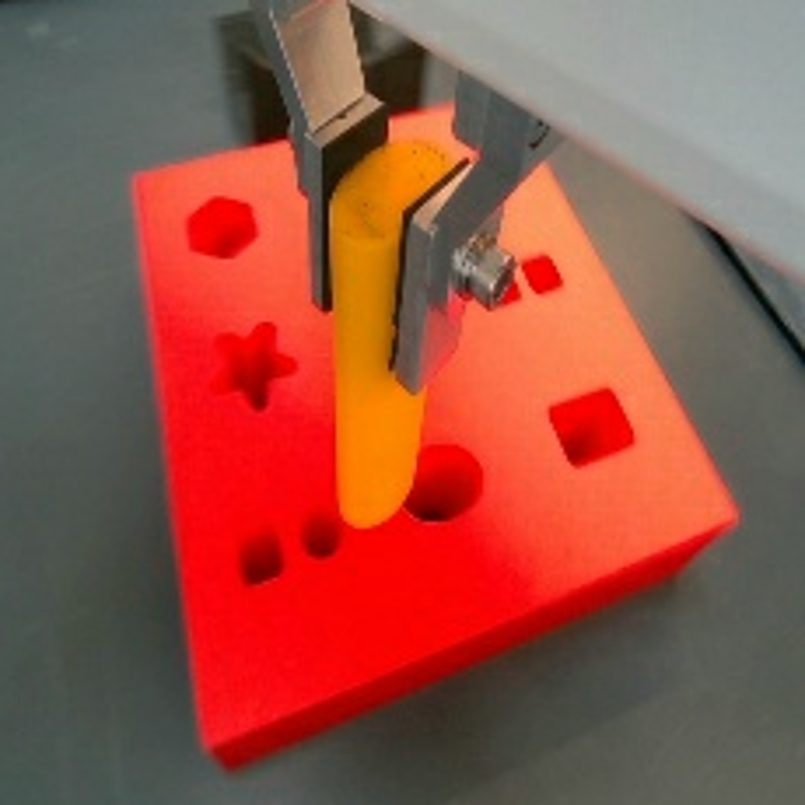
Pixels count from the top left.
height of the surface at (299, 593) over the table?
4.9 centimeters.
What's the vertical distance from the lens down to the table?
25.4 centimeters.
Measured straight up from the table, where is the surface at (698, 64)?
22.3 centimeters.
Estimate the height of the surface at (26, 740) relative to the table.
0.0 centimeters.
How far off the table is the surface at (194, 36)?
0.0 centimeters.
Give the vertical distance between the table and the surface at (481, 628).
4.9 centimeters.
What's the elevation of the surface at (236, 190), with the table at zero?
5.0 centimeters.
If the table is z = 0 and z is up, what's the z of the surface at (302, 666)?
4.9 centimeters.
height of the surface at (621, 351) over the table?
5.0 centimeters.
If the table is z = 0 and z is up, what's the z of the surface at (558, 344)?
5.0 centimeters.
